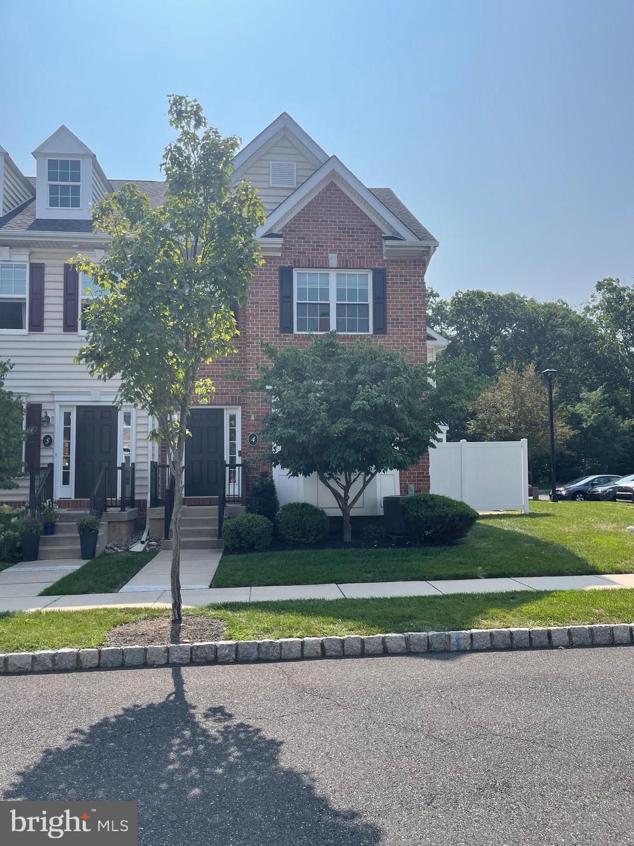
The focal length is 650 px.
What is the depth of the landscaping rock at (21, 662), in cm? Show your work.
Opposite edges: (7, 662), (31, 662)
Physical span ≈ 23.4 cm
Apparent span = 31 − 7 = 24 px
Depth = focal length × physical span ÷ apparent span = 650 × 23.4 ÷ 24 = 633.7 cm
